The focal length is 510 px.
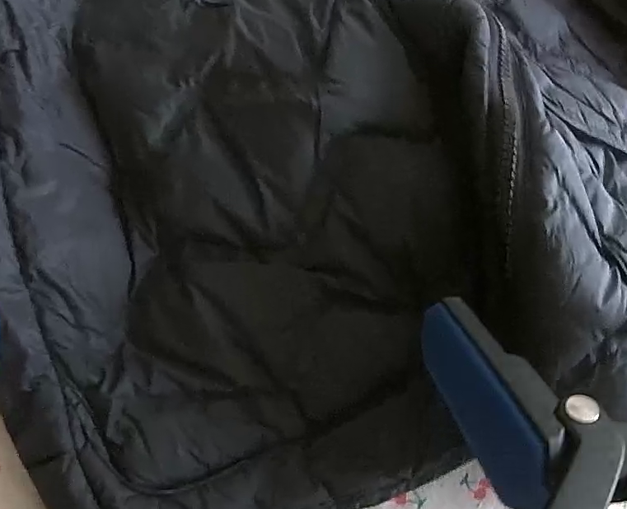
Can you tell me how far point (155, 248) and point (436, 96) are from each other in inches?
5.54

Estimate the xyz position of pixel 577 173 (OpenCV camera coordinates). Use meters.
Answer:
(0.114, -0.029, 0.193)

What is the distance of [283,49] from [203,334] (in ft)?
0.420

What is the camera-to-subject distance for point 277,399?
7.93 inches

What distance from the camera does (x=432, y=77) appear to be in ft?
0.700

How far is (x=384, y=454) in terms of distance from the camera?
20.4cm

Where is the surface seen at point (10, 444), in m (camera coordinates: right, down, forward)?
(-0.121, 0.087, 0.176)

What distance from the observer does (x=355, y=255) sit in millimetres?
212

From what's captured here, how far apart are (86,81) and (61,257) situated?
0.318 feet

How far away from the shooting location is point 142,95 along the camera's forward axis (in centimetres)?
21.5

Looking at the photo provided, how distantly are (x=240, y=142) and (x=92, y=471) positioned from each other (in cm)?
14.7

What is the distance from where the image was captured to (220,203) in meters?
0.209

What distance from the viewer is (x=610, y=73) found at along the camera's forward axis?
38.7 centimetres

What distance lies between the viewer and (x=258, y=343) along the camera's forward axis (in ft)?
0.670

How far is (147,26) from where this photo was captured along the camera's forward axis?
0.225m

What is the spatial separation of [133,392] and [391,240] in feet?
0.397

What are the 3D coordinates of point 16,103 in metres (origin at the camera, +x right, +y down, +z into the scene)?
(-0.136, -0.068, 0.196)

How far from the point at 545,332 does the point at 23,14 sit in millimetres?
283
